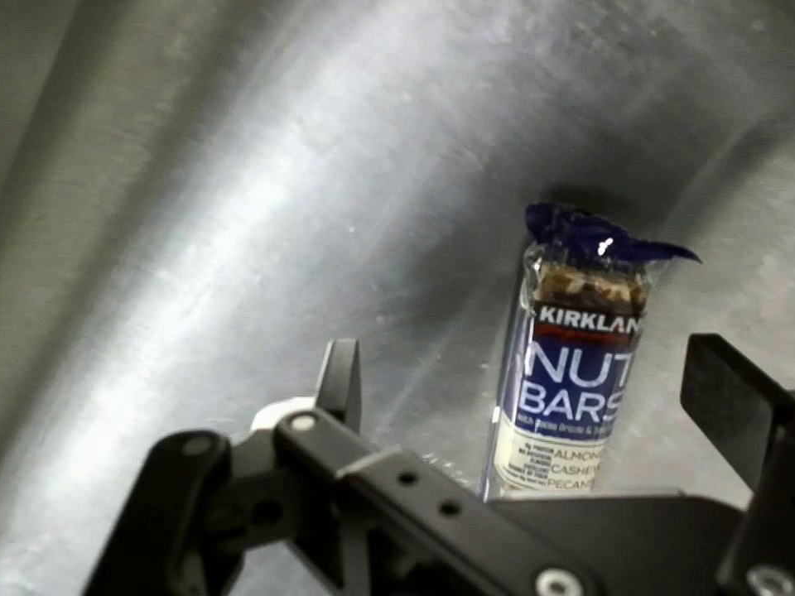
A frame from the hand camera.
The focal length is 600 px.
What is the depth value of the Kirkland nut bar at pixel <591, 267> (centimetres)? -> 16.1 cm
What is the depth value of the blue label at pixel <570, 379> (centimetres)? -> 17.2 cm
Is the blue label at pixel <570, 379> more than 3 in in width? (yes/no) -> No
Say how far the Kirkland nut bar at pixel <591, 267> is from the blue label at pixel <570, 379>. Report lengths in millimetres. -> 33 mm
